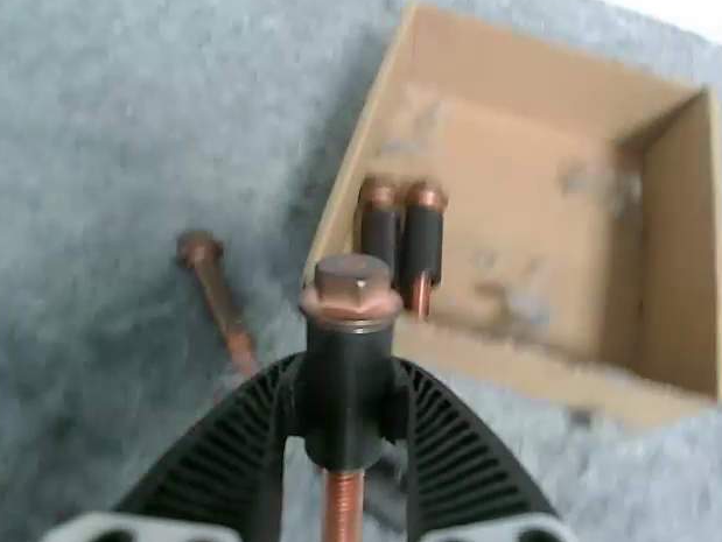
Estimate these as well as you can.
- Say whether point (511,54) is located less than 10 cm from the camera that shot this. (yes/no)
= no
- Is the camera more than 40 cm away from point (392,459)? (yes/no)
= no
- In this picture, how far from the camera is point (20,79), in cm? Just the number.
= 27.0
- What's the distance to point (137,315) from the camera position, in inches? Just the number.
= 8.6
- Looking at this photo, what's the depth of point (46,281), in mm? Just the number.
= 222
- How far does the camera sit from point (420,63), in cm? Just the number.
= 27.6
